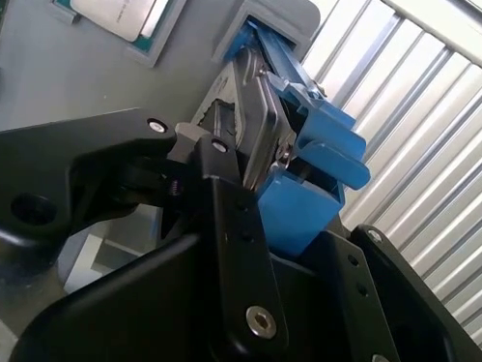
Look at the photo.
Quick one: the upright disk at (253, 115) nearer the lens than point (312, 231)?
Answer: no
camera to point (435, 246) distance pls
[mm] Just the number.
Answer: 318
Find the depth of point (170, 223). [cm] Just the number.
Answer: 11.5
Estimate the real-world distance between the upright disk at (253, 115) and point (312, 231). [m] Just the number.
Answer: 0.045
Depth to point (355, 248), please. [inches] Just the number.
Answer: 4.2
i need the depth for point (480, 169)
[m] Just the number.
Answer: 0.283
